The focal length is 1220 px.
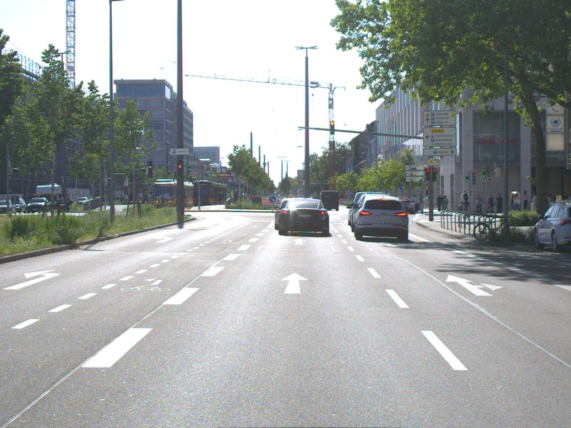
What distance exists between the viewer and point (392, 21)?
5337 centimetres

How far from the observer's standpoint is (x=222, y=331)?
1300 centimetres

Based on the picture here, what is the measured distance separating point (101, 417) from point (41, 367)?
2366 mm

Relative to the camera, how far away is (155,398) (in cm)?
899

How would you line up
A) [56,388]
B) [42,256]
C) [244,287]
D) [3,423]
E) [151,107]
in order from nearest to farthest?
[3,423]
[56,388]
[244,287]
[42,256]
[151,107]

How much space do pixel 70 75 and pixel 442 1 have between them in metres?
12.2

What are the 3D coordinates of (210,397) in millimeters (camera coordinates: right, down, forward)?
(-547, 1323, 8865)

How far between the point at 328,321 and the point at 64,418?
6.43 metres

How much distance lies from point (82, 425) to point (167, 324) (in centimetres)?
576

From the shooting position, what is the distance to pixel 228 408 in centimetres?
852

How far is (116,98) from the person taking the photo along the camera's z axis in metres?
49.0

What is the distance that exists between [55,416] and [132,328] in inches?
201

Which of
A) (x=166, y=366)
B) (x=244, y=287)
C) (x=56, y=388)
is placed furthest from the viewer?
(x=244, y=287)

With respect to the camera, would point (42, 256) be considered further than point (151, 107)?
No

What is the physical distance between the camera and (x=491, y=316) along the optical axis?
15.1m

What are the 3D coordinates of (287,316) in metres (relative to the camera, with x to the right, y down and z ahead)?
(0.02, 1.23, 14.75)

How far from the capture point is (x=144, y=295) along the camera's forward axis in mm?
17265

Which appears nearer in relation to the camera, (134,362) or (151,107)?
(134,362)

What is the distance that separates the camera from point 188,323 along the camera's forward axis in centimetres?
1369

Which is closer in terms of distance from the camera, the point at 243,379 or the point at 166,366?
the point at 243,379

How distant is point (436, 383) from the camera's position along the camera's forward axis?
9.70 m

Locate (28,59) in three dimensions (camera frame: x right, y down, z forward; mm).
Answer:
(-6336, -3787, 30250)

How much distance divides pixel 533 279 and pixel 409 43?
2425 cm
